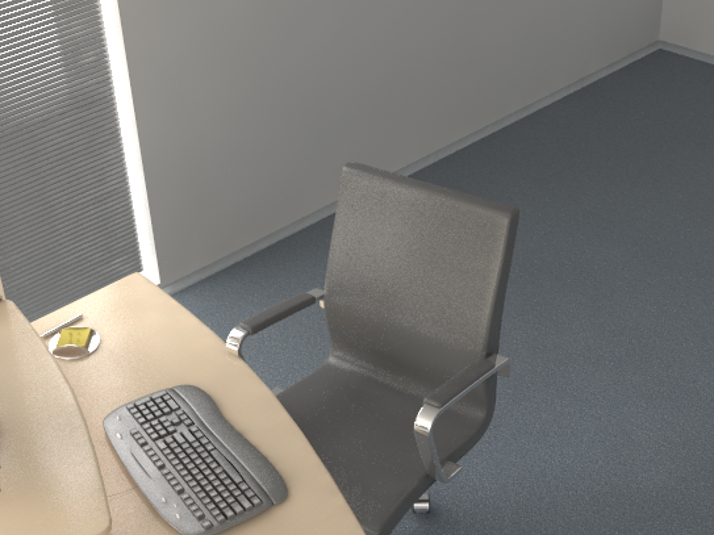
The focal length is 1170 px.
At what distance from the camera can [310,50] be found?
14.5ft

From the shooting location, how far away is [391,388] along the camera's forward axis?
3.13 metres

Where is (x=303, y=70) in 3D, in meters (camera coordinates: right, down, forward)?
(-0.21, -0.76, 4.43)

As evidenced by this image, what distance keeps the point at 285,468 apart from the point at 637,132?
3262 mm

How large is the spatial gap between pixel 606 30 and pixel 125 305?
344 centimetres

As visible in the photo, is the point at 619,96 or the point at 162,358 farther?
the point at 619,96

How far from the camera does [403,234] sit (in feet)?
9.68

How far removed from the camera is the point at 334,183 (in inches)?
189

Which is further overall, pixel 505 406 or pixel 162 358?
pixel 505 406

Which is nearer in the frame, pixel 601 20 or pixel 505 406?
pixel 505 406

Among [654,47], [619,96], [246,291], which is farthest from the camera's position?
[654,47]

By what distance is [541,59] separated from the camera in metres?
5.44

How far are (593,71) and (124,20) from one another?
278cm

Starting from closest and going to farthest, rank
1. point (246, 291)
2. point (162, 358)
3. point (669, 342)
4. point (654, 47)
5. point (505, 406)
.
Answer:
point (162, 358)
point (505, 406)
point (669, 342)
point (246, 291)
point (654, 47)

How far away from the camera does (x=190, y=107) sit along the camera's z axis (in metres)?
4.12

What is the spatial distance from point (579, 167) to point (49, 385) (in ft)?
10.1

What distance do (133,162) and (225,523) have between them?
2018 millimetres

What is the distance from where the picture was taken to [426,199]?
9.49 feet

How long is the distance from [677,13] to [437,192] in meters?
3.51

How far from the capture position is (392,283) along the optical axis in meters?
2.99

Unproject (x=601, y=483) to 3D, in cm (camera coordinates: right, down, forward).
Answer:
(71, 63, 352)

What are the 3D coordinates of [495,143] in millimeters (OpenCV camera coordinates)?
(615, -556, 5275)

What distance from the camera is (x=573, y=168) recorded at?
16.6 ft
